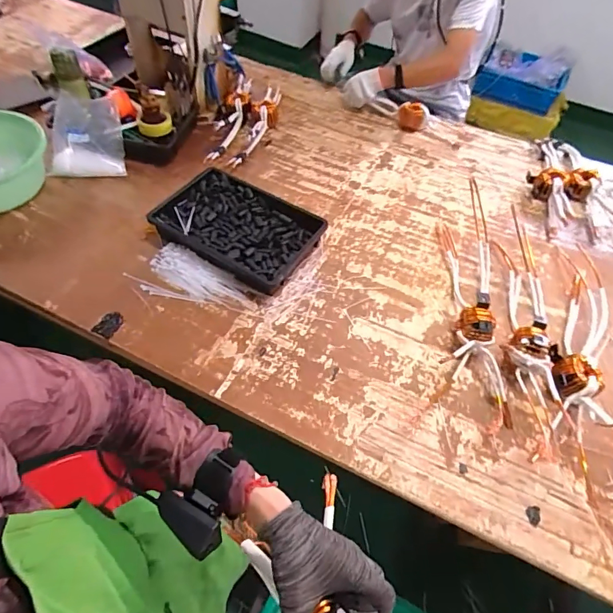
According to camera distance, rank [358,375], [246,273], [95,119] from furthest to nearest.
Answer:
[95,119] > [246,273] > [358,375]

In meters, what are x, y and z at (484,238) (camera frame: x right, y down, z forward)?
(0.466, -0.179, 1.102)

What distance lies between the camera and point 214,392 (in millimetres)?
805

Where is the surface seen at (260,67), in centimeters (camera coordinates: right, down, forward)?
(-16.9, -88.0, 154.8)

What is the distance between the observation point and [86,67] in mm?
1297

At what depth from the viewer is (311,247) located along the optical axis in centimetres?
102.7

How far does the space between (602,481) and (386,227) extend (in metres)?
0.707

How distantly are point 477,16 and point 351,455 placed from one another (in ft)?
4.366

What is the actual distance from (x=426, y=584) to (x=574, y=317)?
0.946 meters

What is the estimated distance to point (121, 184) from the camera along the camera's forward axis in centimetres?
113.8

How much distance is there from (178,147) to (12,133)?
1.312 ft

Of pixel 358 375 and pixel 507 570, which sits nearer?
pixel 358 375

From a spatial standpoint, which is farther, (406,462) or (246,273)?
(246,273)

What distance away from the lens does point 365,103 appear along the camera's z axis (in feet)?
4.557

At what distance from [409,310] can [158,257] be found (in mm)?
589

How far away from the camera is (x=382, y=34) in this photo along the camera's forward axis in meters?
1.654

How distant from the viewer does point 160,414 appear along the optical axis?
42.6cm

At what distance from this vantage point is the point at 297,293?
37.75 inches

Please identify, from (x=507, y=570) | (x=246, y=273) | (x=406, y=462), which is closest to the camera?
(x=406, y=462)

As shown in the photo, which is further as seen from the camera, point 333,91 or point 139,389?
point 333,91

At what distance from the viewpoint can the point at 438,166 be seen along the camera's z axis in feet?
4.186

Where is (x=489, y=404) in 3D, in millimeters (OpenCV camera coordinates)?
(360, 192, 826)

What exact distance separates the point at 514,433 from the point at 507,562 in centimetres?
73.3
